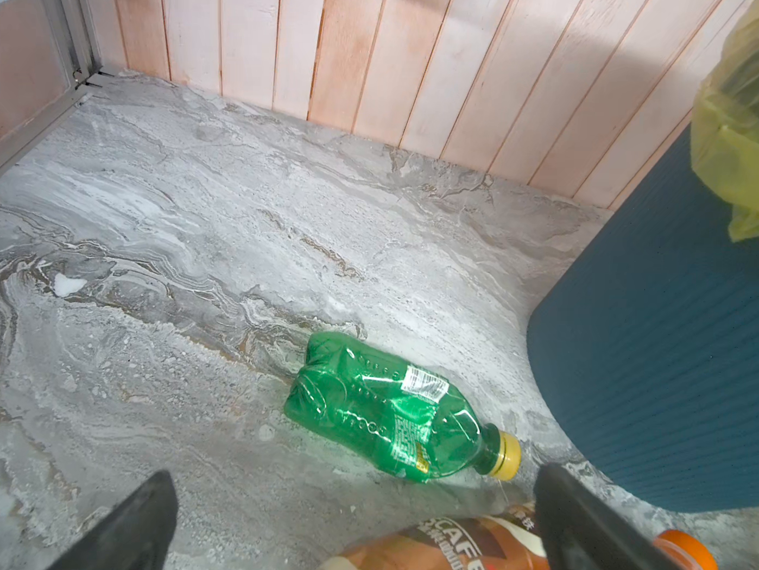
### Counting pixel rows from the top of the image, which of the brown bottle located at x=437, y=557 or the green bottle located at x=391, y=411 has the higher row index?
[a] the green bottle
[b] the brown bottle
[b]

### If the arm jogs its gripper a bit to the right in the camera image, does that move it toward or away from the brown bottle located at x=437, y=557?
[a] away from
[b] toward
[b]

